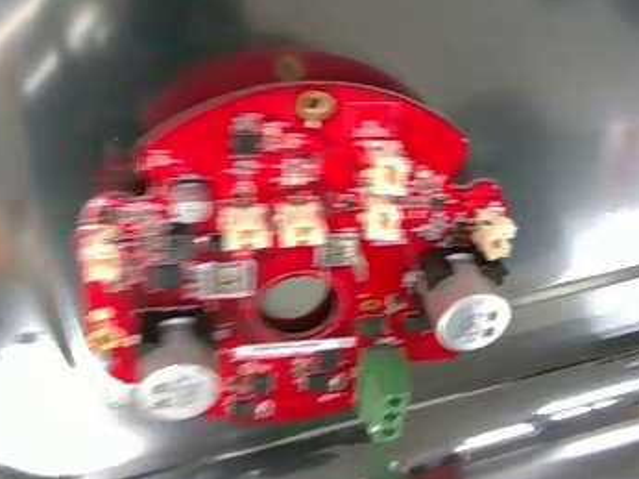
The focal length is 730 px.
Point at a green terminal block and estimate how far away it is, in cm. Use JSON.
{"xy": [381, 381], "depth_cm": 16.8}
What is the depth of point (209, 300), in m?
0.155
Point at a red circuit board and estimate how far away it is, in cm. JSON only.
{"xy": [353, 196], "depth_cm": 14.7}
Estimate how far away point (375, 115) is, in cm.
14.0
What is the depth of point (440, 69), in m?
0.157
